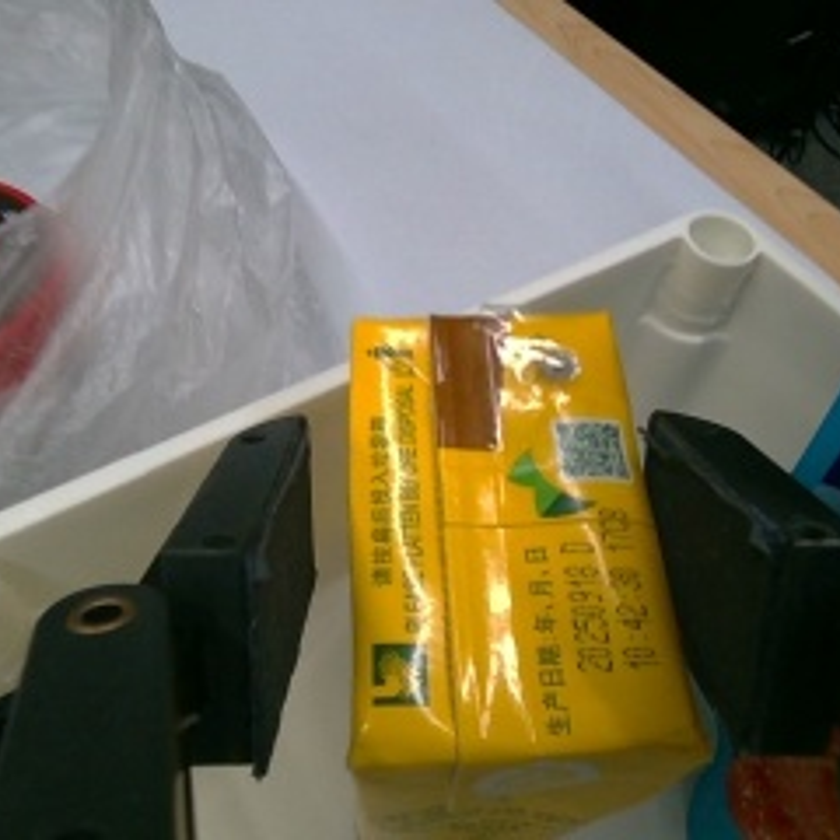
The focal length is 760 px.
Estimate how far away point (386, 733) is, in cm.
8.1
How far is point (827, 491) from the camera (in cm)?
13.1
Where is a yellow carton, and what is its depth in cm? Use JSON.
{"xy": [526, 719], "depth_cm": 8.2}
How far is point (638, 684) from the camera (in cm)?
8.4
